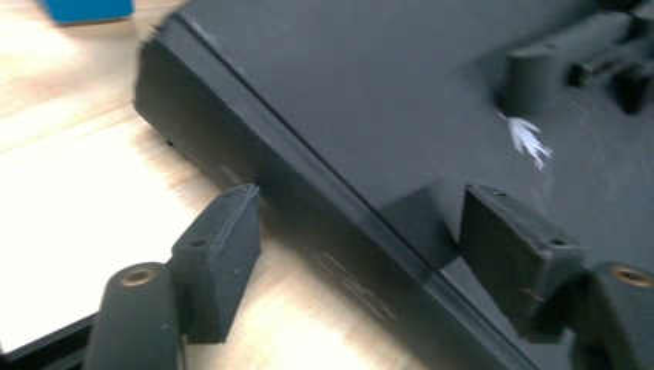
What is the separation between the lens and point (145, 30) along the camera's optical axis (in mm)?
143

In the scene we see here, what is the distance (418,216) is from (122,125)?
108mm

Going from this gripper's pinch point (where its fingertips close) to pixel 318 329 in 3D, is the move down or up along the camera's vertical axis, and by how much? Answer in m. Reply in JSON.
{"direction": "down", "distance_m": 0.045}

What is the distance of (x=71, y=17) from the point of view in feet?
0.401

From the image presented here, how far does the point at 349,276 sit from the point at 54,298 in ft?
0.281

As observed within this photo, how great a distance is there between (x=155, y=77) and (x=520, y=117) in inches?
4.53

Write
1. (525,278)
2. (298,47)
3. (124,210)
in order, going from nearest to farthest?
(525,278)
(298,47)
(124,210)

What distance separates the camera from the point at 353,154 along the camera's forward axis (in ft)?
0.289

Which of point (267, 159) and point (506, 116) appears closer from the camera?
point (267, 159)

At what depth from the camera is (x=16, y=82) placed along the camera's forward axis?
4.36 inches

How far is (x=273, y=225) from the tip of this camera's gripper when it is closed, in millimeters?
30

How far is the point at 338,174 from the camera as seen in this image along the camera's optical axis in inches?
3.36

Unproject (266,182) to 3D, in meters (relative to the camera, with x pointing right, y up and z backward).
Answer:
(-0.016, 0.000, -0.090)

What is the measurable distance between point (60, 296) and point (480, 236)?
0.376 ft

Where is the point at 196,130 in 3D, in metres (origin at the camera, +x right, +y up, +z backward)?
(-0.037, 0.016, -0.097)

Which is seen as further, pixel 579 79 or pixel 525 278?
pixel 579 79

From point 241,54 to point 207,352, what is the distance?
86mm

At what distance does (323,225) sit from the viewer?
98mm

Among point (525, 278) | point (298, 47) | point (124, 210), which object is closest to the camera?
point (525, 278)

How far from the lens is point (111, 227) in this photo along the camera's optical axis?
0.347ft

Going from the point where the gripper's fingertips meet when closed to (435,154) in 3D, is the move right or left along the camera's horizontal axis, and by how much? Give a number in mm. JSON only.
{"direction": "right", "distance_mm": 22}

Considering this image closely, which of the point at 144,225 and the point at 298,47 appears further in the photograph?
the point at 144,225

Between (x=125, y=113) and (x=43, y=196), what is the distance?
0.039 m

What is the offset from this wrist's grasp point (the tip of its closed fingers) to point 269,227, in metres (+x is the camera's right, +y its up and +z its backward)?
(-0.032, -0.010, -0.016)

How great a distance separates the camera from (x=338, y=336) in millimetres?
121

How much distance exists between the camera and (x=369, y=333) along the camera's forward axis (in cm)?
12.7

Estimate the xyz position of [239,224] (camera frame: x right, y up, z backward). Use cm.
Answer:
(-2.0, -0.9, -7.6)
